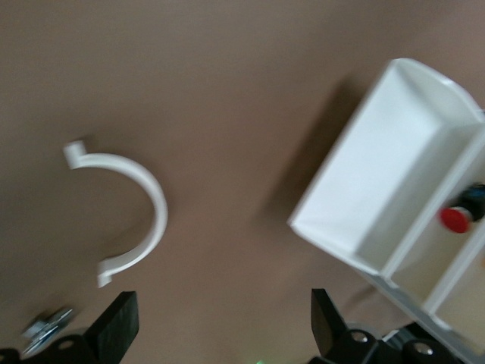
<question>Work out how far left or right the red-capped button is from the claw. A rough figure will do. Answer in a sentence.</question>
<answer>Laterally, the red-capped button lies away from the gripper tips by 11 inches right.</answer>
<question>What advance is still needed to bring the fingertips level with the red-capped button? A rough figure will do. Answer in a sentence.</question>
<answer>Along the gripper's pointing direction, the red-capped button lies ahead of the fingertips by 9 inches.</answer>
